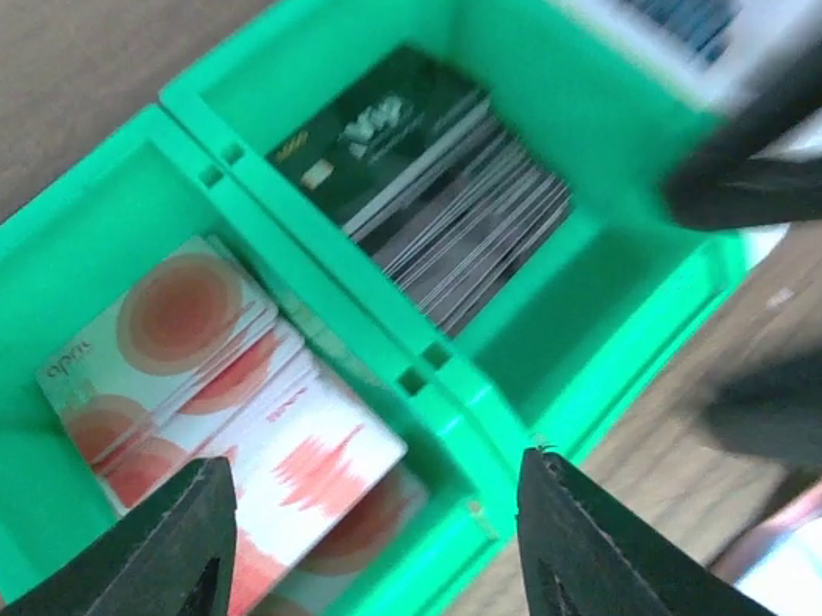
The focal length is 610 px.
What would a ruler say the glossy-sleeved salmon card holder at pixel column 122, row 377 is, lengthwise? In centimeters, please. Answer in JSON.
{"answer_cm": 8.6}
